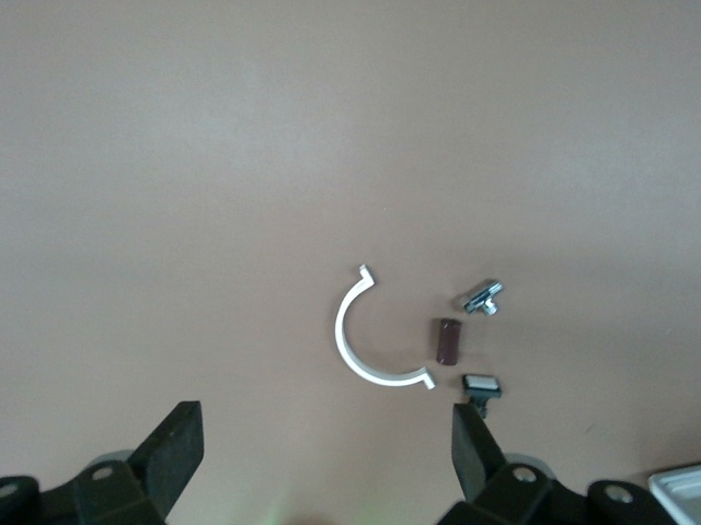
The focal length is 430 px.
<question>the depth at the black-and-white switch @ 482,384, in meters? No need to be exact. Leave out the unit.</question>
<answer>0.59</answer>
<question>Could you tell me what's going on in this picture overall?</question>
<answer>A few small parts are scattered on a plain, greyish-beige surface, with most of the area left empty. Two black gripper fingers reach in from the bottom edge, and a corner of something pale and shallow shows at the lower right.</answer>
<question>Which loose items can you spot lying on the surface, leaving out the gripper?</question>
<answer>White curved piece, shiny metal fitting, dark brown cylinder, small black-and-grey part, edge of a pale tray-like object</answer>
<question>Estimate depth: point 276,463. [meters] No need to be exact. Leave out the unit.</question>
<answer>0.66</answer>
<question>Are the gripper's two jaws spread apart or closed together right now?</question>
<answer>Spread apart</answer>
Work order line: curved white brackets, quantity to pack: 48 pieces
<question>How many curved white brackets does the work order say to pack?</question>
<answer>The work order says to pack 48 pieces.</answer>
